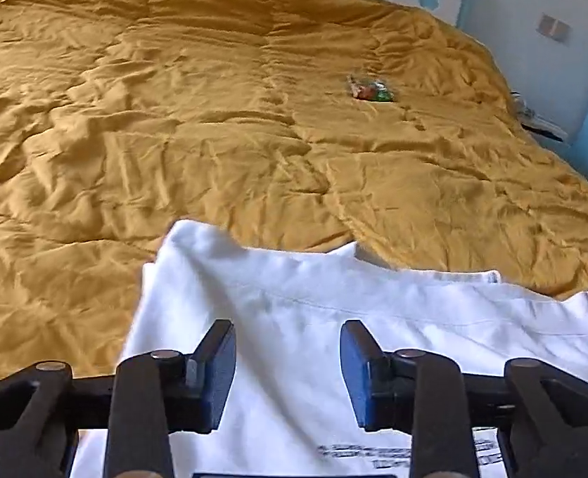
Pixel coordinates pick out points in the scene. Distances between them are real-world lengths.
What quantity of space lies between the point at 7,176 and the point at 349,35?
134.8 centimetres

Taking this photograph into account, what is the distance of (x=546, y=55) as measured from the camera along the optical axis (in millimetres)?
2100

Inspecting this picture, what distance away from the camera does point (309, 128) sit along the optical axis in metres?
0.842

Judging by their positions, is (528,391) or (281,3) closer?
(528,391)

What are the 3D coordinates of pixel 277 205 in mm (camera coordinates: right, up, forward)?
(-18, 36, 567)

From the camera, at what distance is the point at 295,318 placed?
395 mm

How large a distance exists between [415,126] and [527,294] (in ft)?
2.145

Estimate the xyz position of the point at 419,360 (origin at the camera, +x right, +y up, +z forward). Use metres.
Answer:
(0.025, -0.025, 0.102)

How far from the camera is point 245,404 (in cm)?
29.4

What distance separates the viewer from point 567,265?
62.0 centimetres

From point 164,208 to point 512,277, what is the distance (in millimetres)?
383

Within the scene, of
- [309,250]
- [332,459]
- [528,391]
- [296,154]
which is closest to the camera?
[528,391]

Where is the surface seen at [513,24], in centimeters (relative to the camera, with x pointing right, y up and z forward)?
(96.0, 92.1, 201.6)

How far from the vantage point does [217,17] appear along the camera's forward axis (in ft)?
4.669

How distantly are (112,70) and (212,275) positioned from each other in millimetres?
596

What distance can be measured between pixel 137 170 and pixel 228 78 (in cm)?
55.5

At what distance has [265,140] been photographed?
2.244 ft

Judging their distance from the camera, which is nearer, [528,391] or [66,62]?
[528,391]

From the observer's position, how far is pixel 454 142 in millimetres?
1008

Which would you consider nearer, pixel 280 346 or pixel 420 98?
pixel 280 346

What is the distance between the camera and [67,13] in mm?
1153

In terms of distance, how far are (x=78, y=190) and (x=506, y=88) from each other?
159.4 centimetres

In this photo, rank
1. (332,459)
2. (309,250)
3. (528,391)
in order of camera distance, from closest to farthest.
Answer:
(528,391) < (332,459) < (309,250)
